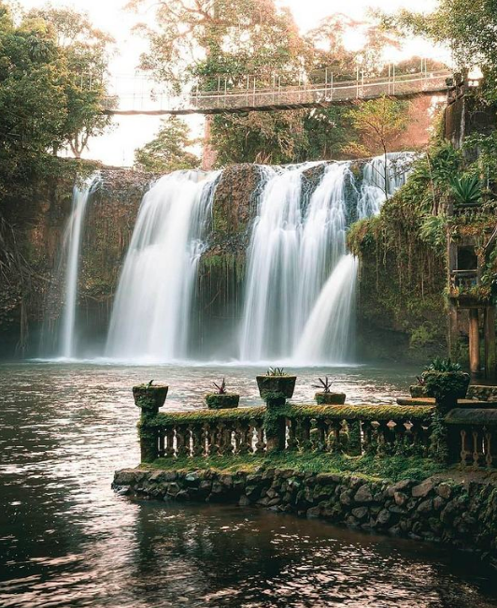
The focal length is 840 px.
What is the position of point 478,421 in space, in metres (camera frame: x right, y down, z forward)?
(2.74, 1.39, 9.92)

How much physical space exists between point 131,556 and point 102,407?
462 inches

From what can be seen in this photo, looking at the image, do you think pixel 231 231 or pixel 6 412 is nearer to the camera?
pixel 6 412

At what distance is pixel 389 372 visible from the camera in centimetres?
3078

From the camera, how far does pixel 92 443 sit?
15969 mm

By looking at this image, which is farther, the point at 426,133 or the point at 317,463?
the point at 426,133

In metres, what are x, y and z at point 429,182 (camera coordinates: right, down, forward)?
(6.53, -4.37, 30.17)

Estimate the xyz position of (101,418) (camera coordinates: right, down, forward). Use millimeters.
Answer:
(-3378, 2627, 19172)

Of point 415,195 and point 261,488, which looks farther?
point 415,195

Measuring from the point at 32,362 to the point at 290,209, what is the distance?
44.9 ft

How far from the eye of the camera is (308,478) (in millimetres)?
10898

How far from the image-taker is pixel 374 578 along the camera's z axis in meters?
8.64

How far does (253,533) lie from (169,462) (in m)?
2.58

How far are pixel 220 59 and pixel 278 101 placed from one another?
9697mm

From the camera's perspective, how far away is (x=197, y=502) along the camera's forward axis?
11.7 metres

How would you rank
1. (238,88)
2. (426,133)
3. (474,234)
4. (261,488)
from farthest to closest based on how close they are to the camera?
(426,133) → (238,88) → (474,234) → (261,488)

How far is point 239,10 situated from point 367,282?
23433mm

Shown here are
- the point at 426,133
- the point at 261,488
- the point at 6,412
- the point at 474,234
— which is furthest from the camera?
the point at 426,133

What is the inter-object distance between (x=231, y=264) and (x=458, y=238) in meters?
16.1

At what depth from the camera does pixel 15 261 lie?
132 feet

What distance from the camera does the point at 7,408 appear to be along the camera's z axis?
2100 centimetres

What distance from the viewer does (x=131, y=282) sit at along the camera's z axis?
135 feet

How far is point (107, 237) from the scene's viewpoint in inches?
1650
